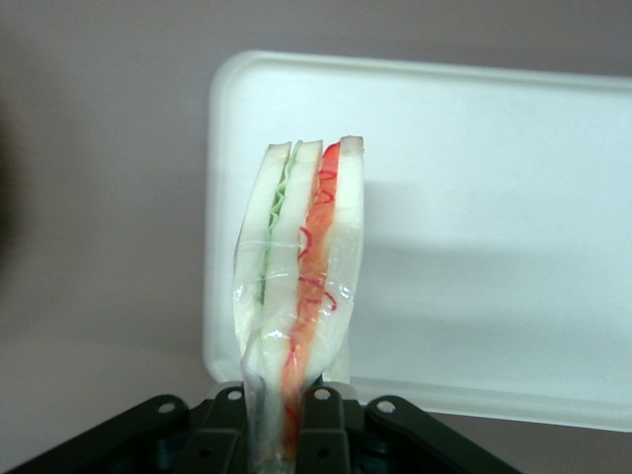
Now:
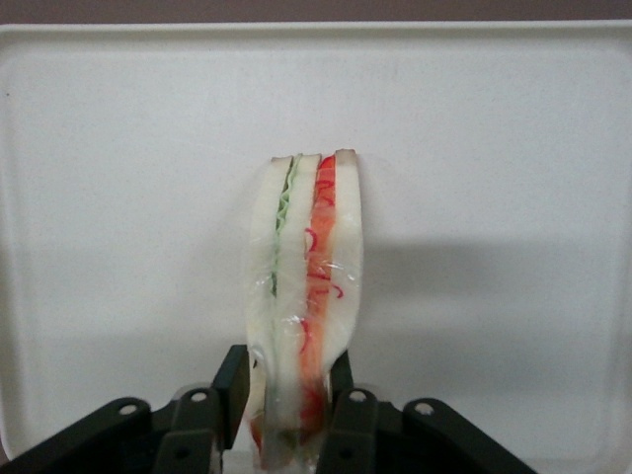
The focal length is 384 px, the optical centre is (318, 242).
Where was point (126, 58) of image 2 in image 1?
[335, 80]
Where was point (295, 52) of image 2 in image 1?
[462, 87]
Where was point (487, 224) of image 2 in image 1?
[584, 225]
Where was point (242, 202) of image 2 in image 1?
[406, 194]
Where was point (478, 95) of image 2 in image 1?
[592, 130]
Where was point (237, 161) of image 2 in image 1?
[407, 163]
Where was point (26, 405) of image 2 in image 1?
[220, 330]
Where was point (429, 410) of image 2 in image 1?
on the gripper
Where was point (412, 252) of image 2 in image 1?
[526, 241]
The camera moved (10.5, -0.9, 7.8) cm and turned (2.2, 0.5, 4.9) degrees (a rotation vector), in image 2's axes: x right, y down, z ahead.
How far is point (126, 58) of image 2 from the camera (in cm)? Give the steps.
Match in image 1: (335, 80)
Lens distortion: small
Corrected for the turn = (335, 80) rotated by (-2.2, -0.5, -4.9) degrees = (318, 96)
Disparity in x = 318 - 126 = 192 px
Pixels from centre = 318 - 318 = 0 px
Depth = (focal length × move right - pixels from centre × move ahead) / disparity = (384 × 10.5 - 0 × 7.8) / 192 = (4032 - 0) / 192 = 4032 / 192 = 21.0 cm
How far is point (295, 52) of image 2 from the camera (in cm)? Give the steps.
Match in image 1: (462, 87)
Lens distortion: small
Corrected for the turn = (462, 87) rotated by (-2.2, -0.5, -4.9) degrees = (443, 93)
Disparity in x = 443 - 295 = 148 px
Pixels from centre = 443 - 318 = 125 px
Depth = (focal length × move right - pixels from centre × move ahead) / disparity = (384 × 10.5 - 125 × 7.8) / 148 = (4032 - 975) / 148 = 3057 / 148 = 20.7 cm
